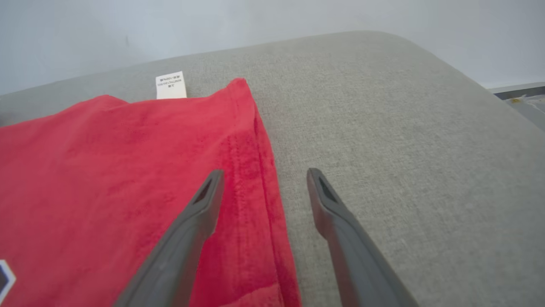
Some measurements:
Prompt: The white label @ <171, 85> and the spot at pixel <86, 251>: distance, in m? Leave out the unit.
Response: 0.148

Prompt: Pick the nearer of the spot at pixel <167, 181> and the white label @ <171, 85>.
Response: spot at pixel <167, 181>

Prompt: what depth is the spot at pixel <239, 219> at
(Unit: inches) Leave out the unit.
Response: 4.6

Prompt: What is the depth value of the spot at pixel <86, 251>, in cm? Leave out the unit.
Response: 10.9

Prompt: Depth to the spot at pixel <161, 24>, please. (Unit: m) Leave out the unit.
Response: 0.380

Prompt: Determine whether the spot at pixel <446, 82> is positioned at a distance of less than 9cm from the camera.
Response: no

